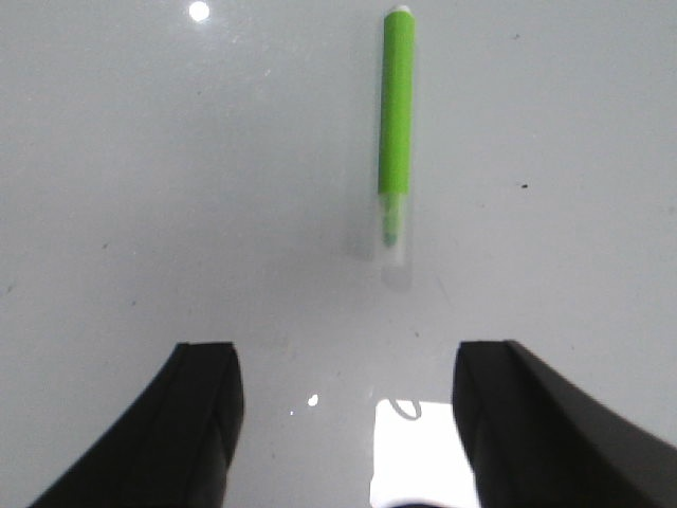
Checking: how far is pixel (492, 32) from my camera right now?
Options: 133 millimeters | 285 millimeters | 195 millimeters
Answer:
285 millimeters
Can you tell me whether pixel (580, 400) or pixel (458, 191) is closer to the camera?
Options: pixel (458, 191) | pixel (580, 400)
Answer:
pixel (580, 400)
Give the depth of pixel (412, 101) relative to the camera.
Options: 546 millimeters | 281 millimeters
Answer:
281 millimeters
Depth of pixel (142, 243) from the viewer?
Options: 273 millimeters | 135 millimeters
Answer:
273 millimeters
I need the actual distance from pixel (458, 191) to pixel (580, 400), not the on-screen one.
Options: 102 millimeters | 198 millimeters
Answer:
198 millimeters
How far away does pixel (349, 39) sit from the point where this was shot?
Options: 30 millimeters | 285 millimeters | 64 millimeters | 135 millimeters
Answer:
285 millimeters
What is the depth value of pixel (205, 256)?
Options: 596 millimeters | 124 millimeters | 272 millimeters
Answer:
272 millimeters
